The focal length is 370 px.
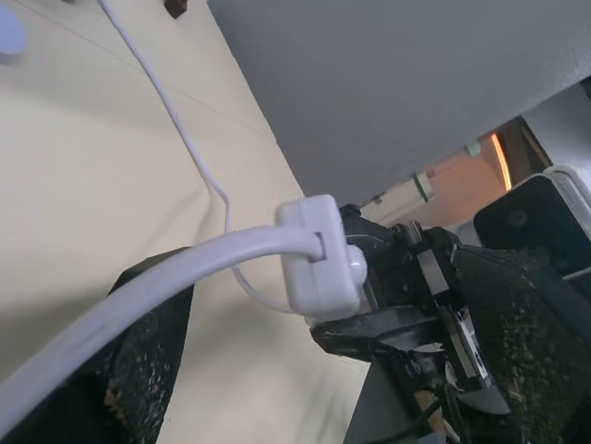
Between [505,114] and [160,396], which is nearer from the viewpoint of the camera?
[160,396]

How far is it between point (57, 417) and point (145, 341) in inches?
0.65

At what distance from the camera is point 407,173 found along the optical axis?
27.19 inches

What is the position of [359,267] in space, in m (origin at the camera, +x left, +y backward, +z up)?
(-0.015, -0.089, -0.011)

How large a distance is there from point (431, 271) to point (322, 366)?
9.10 inches

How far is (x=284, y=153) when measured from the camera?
2.483 ft

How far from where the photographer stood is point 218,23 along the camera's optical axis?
0.778 metres

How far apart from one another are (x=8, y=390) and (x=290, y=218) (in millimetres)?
58

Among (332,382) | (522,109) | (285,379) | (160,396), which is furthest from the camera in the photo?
(522,109)

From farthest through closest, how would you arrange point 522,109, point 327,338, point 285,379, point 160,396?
point 522,109
point 285,379
point 327,338
point 160,396

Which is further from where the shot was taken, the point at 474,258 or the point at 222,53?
the point at 222,53

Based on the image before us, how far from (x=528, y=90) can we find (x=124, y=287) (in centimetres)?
71.4

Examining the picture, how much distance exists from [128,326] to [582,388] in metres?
0.074

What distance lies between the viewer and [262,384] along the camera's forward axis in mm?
262

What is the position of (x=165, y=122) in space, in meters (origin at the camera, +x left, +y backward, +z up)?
(0.119, -0.338, 0.091)

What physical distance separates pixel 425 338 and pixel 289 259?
0.333 feet

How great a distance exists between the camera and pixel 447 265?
0.163m

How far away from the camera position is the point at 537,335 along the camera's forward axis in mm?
65

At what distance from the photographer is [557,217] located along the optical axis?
146mm

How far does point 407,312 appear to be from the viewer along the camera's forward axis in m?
0.155

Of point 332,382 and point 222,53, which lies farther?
point 222,53

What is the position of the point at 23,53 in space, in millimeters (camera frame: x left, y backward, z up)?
(170, -229, 106)

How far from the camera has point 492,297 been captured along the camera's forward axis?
0.080 metres
